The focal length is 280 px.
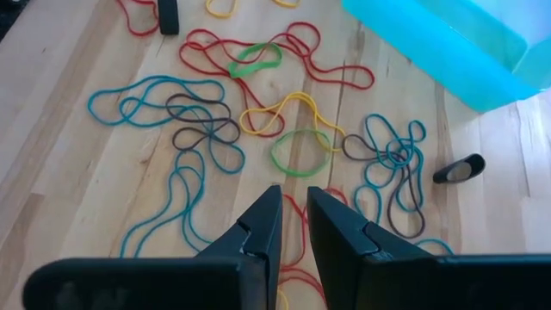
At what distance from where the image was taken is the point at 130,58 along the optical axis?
0.300 metres

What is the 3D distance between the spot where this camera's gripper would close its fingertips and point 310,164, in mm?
180

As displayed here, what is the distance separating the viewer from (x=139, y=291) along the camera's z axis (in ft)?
0.112

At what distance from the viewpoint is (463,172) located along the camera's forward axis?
0.293 m

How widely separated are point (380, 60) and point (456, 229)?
21.0 cm

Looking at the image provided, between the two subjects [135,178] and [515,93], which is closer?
[135,178]

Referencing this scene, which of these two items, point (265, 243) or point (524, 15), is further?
point (524, 15)

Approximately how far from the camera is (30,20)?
0.982 ft

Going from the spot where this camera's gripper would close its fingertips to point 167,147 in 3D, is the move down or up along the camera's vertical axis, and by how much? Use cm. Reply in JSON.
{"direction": "up", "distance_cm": 2.4}

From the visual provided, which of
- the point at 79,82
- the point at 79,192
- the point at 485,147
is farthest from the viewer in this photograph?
the point at 485,147

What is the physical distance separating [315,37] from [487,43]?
9.70 inches

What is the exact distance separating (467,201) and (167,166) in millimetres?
314

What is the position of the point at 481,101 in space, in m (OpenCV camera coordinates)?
(0.242, -0.061, 0.323)

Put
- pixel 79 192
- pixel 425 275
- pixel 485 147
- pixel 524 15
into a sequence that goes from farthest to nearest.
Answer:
pixel 524 15
pixel 485 147
pixel 79 192
pixel 425 275

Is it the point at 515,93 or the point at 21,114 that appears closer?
the point at 21,114

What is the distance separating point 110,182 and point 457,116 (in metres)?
0.385

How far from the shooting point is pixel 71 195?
0.248m

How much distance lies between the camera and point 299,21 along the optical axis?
34.9 cm

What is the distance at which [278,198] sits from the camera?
0.305ft

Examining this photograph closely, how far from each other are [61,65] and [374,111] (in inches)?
13.38

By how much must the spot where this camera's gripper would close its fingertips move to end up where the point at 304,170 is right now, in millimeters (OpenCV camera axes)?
(20, -1, 175)

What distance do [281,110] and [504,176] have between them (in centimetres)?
26.5

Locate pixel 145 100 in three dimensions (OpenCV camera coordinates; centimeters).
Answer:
(-13.2, -5.5, 28.7)

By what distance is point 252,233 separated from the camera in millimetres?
68

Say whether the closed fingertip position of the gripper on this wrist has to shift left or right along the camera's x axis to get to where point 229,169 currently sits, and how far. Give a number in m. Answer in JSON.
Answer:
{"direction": "left", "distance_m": 0.054}

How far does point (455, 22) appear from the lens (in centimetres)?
38.6

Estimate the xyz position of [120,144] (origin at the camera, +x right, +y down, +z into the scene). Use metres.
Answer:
(-0.147, -0.009, 0.269)
